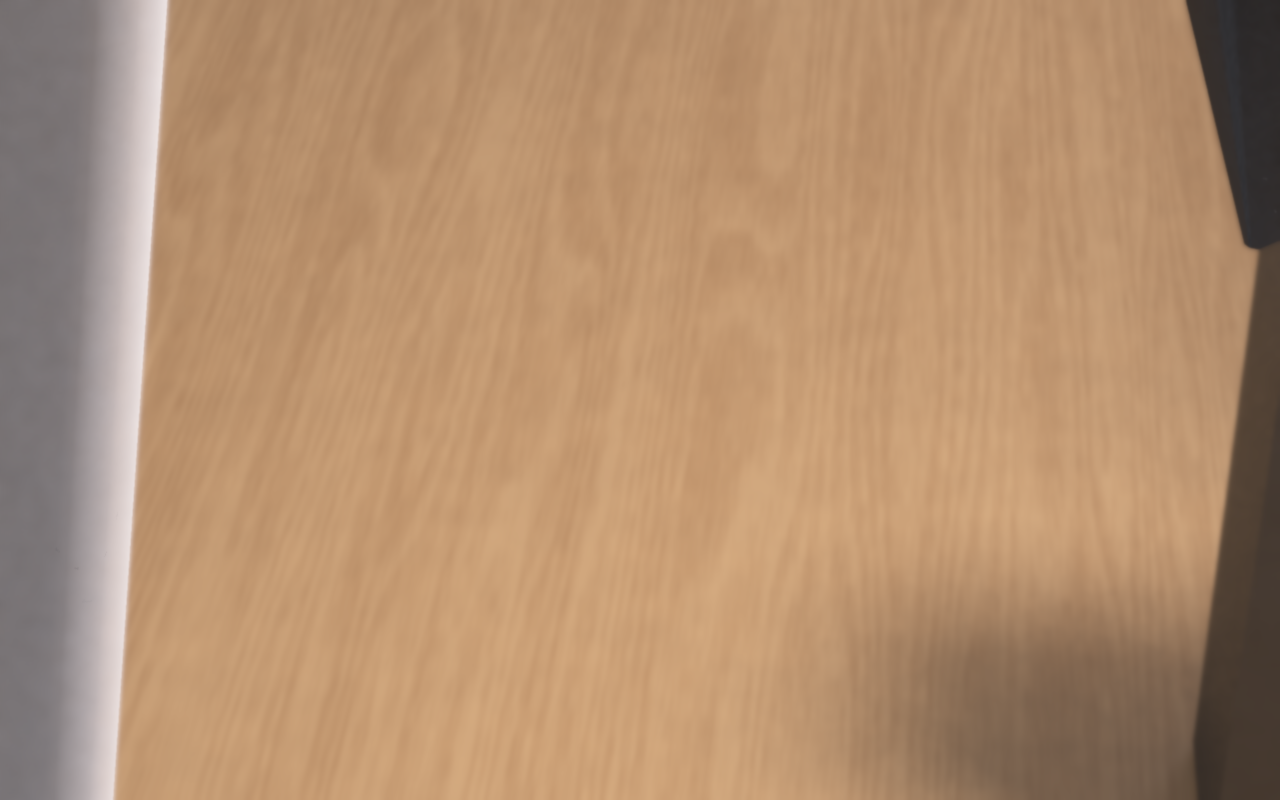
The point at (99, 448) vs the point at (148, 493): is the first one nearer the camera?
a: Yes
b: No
a
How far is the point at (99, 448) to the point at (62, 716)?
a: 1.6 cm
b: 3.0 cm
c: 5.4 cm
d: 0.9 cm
c
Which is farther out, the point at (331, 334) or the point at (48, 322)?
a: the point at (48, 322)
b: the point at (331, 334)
b
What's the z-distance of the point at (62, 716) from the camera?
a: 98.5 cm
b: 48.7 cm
b
